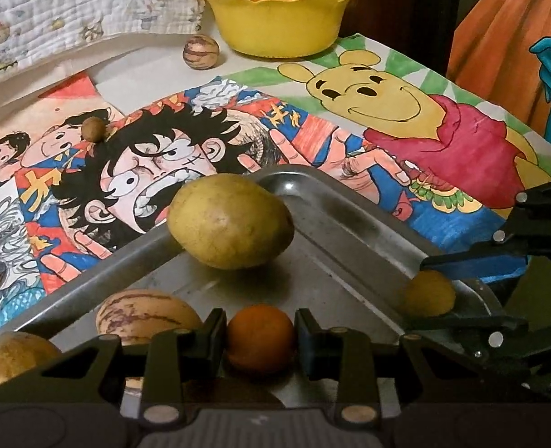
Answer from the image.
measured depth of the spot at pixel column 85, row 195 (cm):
25.2
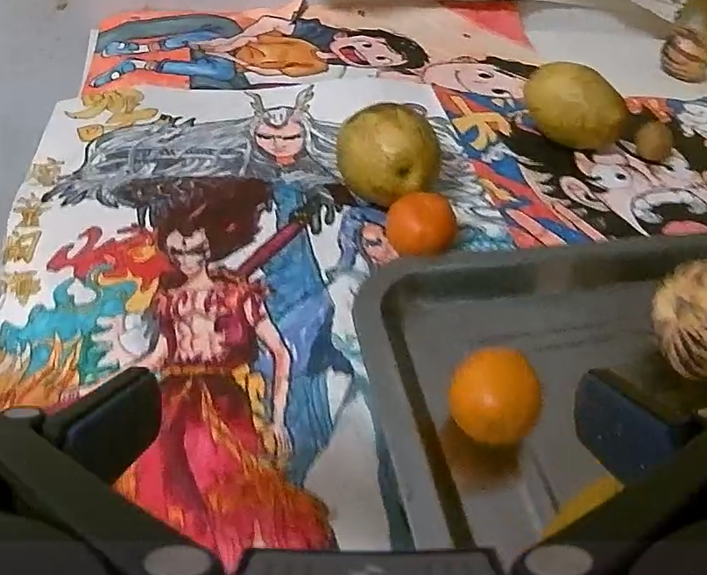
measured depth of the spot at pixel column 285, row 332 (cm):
26.9
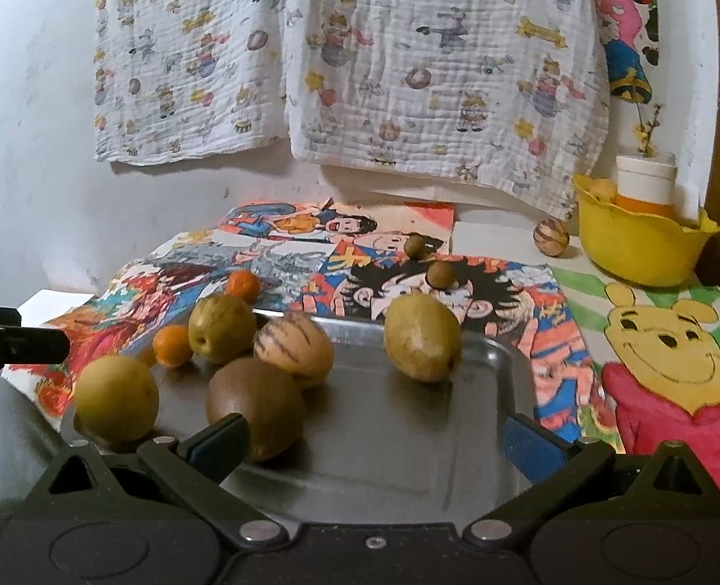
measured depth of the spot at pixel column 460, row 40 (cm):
45.9
